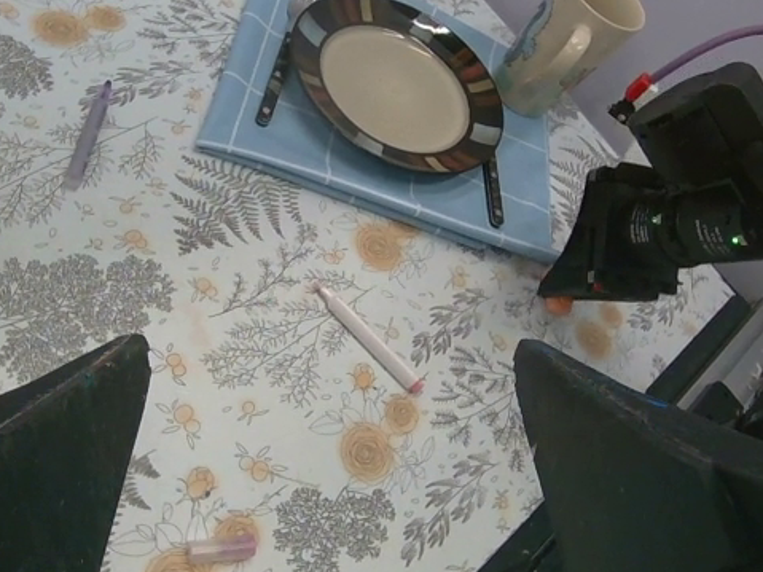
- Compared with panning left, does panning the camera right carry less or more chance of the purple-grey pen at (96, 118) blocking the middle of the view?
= less
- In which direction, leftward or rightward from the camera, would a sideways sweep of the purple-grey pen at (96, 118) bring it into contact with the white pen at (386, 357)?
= rightward
